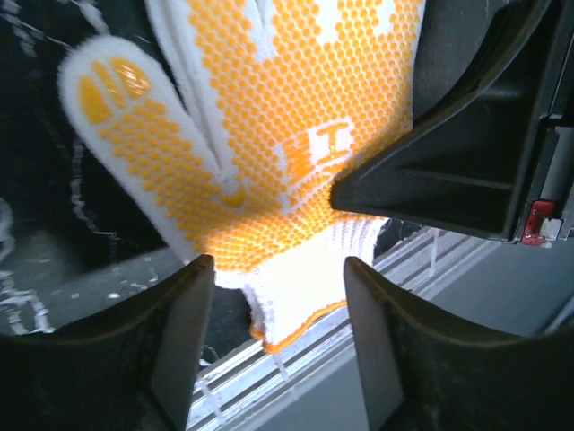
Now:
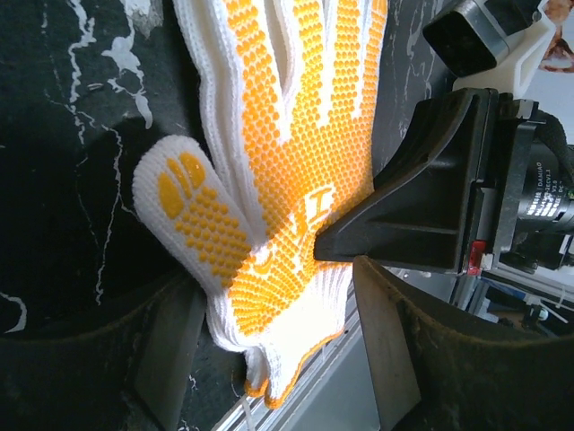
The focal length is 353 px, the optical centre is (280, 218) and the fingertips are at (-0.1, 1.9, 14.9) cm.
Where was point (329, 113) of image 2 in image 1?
[338, 26]
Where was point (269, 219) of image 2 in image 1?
[238, 147]
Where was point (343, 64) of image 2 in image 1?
out of view
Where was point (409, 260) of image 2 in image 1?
[450, 220]
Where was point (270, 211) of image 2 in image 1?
[241, 139]
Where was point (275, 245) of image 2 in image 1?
[249, 178]
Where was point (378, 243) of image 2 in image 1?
[409, 196]
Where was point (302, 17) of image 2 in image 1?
out of view
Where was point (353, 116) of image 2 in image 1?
[378, 32]
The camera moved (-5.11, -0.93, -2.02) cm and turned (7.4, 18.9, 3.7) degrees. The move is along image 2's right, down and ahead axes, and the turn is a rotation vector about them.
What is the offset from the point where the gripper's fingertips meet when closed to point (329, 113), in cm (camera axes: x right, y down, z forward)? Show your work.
Match in image 1: (338, 26)
Lens distortion: small
With the camera's turn undone = (338, 26) rotated by (-7.4, -18.9, -3.7) degrees = (210, 81)
Parallax in x = 210 - 329 = -119 px
Pixels from centre = 210 - 280 = -70 px
Depth = (focal length * move right - pixels from centre * move ahead) / parallax = (353 * (-5.11) - (-70) * (-2.02)) / (-119) = (-1803.83 - 141.4) / (-119) = -1945.23 / (-119) = 16.3 cm
Right of the camera = (x - centre x) * depth / focal length = (329 - 280) * 16.3 / 353 = 2.3 cm
Down from the camera = (y - centre y) * depth / focal length = (113 - 218) * 16.3 / 353 = -4.8 cm
Offset = (right, down, depth) - fingertips = (2.3, -4.8, 16.3) - (-0.1, 1.9, 14.9) = (2.4, -6.7, 1.4) cm
Would closing now pinch that exact spot? no
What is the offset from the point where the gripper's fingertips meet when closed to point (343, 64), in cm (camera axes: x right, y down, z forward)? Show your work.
Match in image 1: out of view, so can't triangulate
Estimated depth ≈ 15.9 cm
Right of the camera = (x - centre x) * depth / focal length = (343 - 280) * 15.9 / 353 = 2.8 cm
Down from the camera = (y - centre y) * depth / focal length = (64 - 218) * 15.9 / 353 = -6.9 cm
Offset = (right, down, depth) - fingertips = (2.8, -6.9, 15.9) - (-0.1, 1.9, 14.9) = (2.9, -8.8, 1.0) cm
Would closing now pinch that exact spot? no
